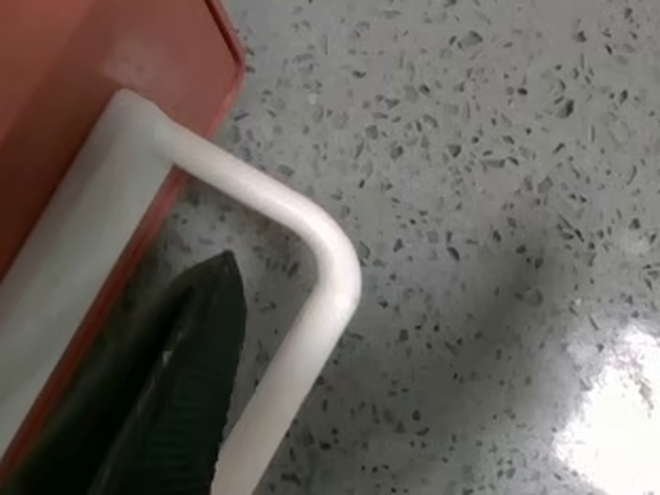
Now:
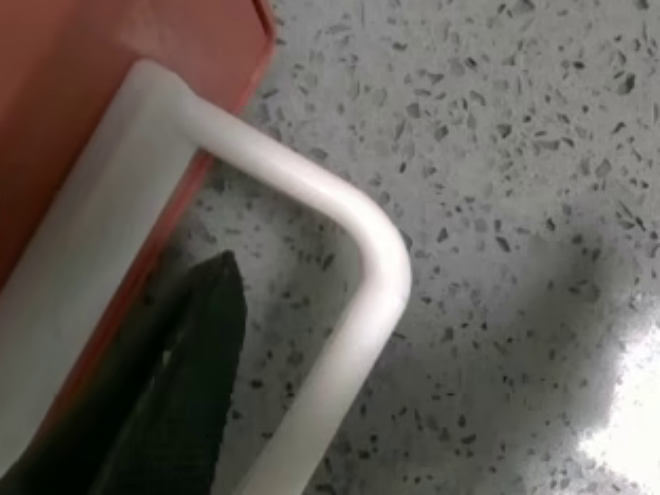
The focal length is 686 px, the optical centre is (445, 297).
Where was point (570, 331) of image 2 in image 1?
[515, 332]
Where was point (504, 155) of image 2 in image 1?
[454, 172]
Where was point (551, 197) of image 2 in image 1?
[497, 211]
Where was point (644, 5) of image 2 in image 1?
[582, 38]
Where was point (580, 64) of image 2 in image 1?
[524, 90]
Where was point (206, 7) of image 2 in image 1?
[179, 44]
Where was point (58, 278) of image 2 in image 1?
[46, 280]
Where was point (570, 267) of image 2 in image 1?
[514, 275]
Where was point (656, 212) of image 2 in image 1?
[594, 224]
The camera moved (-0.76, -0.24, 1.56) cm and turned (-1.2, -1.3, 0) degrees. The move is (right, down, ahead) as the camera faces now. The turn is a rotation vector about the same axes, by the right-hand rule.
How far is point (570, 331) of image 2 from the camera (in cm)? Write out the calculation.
In image 1: (515, 332)
Lens distortion: small
Without the rotation = (515, 332) rotated by (1.2, 1.3, 0) degrees = (531, 318)
Parallax in x = 531 - 570 = -39 px
Pixels from centre = 531 - 445 = 86 px
Depth = (focal length * move right - pixels from centre * move ahead) / parallax = (686 * (-0.76) - 86 * 1.56) / (-39) = (-521.36 - 134.16) / (-39) = -655.52 / (-39) = 16.8 cm
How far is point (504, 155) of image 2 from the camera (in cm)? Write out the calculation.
In image 1: (454, 172)
Lens distortion: small
Without the rotation = (454, 172) rotated by (1.2, 1.3, 0) degrees = (470, 157)
Parallax in x = 470 - 504 = -34 px
Pixels from centre = 470 - 445 = 25 px
Depth = (focal length * move right - pixels from centre * move ahead) / parallax = (686 * (-0.76) - 25 * 1.56) / (-34) = (-521.36 - 39) / (-34) = -560.36 / (-34) = 16.5 cm
